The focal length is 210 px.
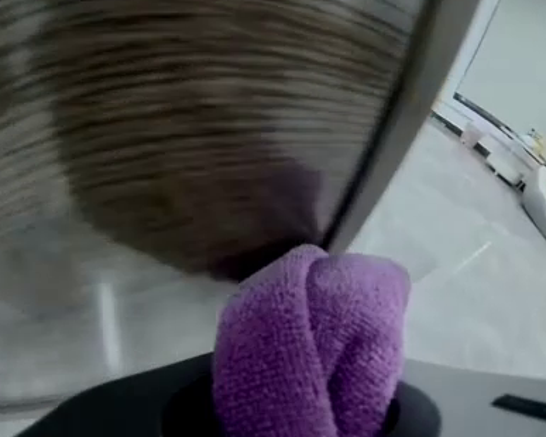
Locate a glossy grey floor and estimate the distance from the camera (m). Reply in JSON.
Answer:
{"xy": [453, 281], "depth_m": 0.528}

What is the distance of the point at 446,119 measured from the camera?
2290 mm

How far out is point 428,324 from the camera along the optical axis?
1.373 ft

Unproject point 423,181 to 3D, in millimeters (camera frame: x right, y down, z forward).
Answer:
(768, -205, 948)

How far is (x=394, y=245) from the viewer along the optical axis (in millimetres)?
583

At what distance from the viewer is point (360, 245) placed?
0.56 meters

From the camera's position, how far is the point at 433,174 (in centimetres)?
105.4

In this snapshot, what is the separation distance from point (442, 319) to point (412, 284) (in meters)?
0.13

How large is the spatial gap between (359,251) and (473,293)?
44.9 cm

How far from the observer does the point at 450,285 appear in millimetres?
515

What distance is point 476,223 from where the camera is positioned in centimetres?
80.9

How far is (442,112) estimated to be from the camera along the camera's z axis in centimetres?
231.5

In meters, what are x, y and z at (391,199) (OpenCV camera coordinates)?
(0.453, -0.079, 0.753)

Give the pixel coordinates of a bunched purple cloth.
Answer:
(311, 357)

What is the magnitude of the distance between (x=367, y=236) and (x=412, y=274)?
0.563 feet

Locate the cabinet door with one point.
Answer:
(114, 89)
